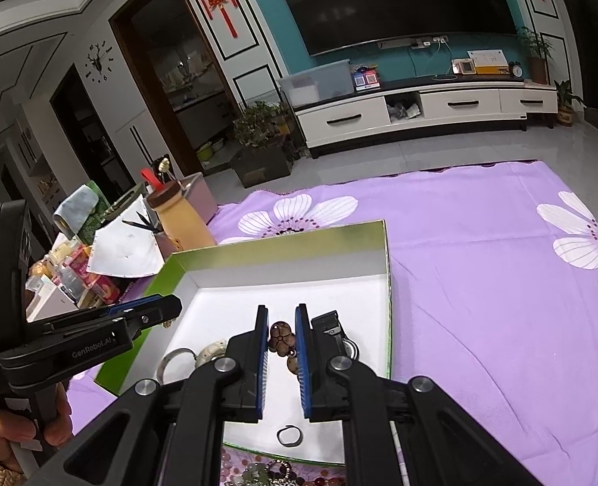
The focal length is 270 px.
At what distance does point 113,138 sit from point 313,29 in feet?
8.026

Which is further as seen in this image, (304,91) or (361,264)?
(304,91)

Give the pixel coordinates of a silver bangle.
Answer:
[173, 359]

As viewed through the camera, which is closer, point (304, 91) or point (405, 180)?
point (405, 180)

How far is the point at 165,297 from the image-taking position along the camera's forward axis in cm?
17.9

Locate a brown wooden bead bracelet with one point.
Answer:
(281,339)

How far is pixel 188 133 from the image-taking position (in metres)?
2.780

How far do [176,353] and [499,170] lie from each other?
56.7cm

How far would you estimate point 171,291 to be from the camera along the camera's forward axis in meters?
0.322

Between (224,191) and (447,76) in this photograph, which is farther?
(224,191)

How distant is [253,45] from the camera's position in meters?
1.583

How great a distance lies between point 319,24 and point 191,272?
1.904 metres

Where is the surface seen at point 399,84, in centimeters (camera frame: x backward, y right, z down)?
(-143.7, 67.6, -104.4)

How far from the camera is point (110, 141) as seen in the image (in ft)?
7.818

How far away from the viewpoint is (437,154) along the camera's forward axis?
4.474 feet

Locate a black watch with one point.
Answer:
[333,329]

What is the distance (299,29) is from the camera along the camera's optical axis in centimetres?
143.1

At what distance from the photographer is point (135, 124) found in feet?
7.192

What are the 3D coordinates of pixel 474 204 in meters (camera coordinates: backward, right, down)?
(-0.313, 0.249, -0.054)

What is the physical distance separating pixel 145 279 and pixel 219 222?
18.9cm

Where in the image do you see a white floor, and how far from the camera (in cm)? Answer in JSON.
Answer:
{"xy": [230, 311], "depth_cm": 31.6}

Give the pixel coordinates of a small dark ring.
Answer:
[288,436]
